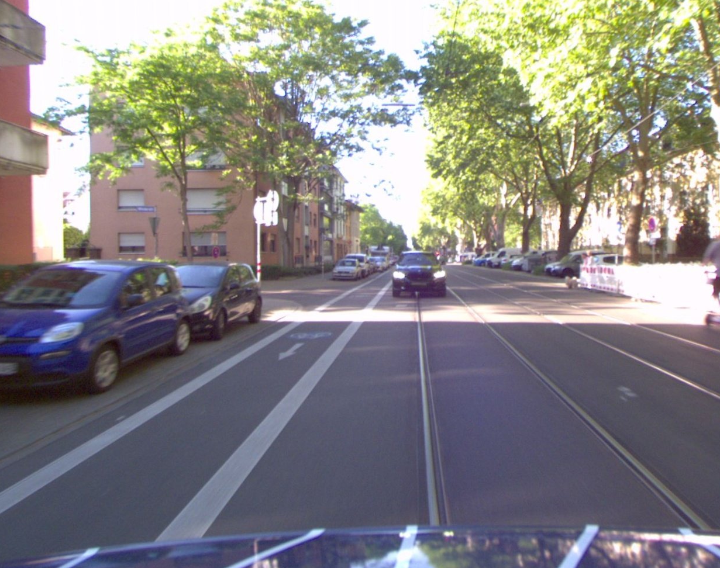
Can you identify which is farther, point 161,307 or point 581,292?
point 581,292

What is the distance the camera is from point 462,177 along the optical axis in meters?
50.0

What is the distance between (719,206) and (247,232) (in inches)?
1347

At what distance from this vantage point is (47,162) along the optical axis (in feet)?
46.4

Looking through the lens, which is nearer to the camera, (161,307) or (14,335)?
(14,335)

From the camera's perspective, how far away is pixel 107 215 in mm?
36905

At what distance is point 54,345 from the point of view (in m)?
6.28

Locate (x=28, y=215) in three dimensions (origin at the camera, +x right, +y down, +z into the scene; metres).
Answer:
(-8.78, -1.90, 15.28)

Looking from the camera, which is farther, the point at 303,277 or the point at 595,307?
the point at 303,277

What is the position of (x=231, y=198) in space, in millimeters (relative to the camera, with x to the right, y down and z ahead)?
(-8162, -5719, 35904)

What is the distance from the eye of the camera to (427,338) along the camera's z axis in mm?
10728

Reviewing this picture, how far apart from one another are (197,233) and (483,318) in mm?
22034

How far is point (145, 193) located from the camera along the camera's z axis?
3651 centimetres

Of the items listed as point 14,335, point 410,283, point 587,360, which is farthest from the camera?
point 410,283

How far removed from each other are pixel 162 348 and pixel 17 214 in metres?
9.13

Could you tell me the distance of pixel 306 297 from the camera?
71.3ft

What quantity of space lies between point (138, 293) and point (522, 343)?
646 cm

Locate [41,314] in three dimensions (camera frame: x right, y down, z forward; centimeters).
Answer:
(-376, 34, 686)

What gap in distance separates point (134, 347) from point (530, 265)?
39.3m

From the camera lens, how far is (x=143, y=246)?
37339 mm

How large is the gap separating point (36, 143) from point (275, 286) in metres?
16.8

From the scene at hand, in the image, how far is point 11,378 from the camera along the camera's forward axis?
601 cm

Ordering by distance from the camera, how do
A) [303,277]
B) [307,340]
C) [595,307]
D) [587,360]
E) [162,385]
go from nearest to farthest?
[162,385] → [587,360] → [307,340] → [595,307] → [303,277]
